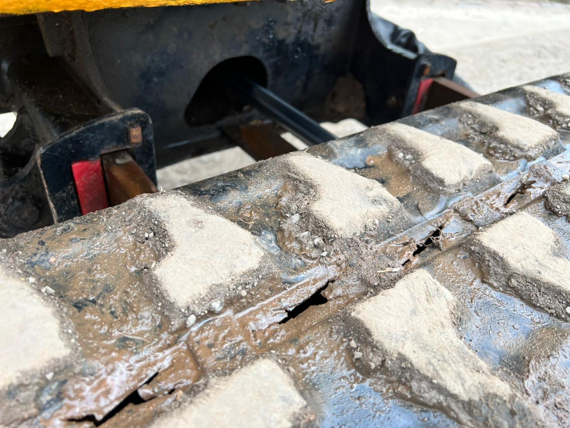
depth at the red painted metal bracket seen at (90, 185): 783 millimetres
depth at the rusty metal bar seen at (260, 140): 1106 millimetres
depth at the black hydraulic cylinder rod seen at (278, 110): 1010 millimetres
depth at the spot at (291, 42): 1044 millimetres
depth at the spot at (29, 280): 620 millimetres
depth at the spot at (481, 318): 652 millimetres
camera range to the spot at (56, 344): 588 millimetres
